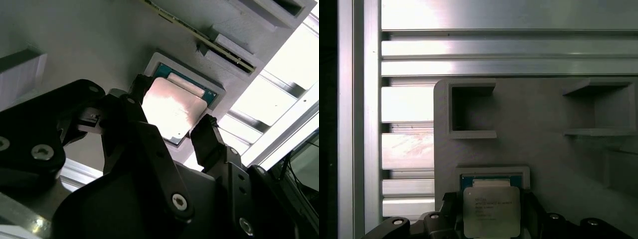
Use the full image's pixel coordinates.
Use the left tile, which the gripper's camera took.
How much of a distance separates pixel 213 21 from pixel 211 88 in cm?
4.3

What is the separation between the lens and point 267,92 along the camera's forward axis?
0.158 meters

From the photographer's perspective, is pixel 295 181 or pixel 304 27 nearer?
pixel 304 27

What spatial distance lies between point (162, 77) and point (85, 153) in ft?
0.365

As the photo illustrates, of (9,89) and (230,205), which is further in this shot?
(9,89)

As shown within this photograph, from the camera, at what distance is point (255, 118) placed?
6.75 inches

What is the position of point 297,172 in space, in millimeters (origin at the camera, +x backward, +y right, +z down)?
(-1146, 813, 314)

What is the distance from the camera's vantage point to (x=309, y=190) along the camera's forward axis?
4.254 feet

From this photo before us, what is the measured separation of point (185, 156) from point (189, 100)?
0.069 metres

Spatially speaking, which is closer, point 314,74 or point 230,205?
point 230,205

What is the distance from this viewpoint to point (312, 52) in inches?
5.55

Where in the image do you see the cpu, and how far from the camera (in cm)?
[172,111], 14.3 cm

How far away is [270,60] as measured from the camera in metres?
0.139

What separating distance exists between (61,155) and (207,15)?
117mm

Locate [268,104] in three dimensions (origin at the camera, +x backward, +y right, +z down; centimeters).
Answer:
(-16.4, 9.2, -1.1)

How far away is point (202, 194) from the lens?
78 mm

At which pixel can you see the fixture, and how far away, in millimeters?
(75, 40), 136 millimeters

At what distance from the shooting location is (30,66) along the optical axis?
13.2cm

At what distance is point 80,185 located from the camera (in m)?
0.225
